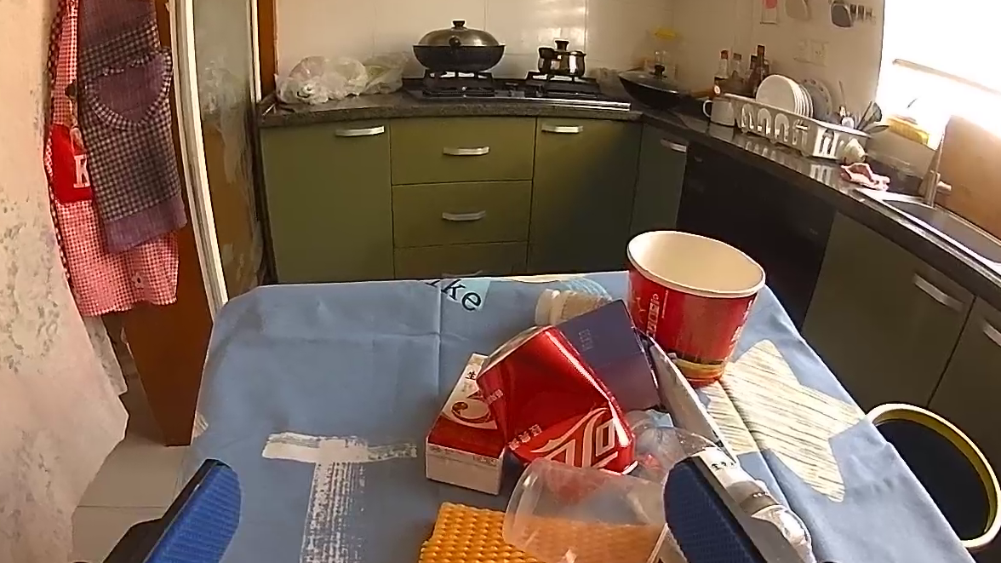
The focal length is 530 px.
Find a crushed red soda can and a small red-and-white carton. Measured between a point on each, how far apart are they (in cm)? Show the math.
Crushed red soda can: at (551, 409), depth ≈ 32.6 cm
Small red-and-white carton: at (466, 447), depth ≈ 33.8 cm
Offset across the image ≈ 6.0 cm
Depth offset = 33.8 − 32.6 = 1.2 cm
Straight-line distance = √(offset across the image² + depth offset²) = √(6.0² + 1.2²) = 6.1 cm
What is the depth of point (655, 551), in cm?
24.4
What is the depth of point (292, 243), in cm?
164.8
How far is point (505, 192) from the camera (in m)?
1.689
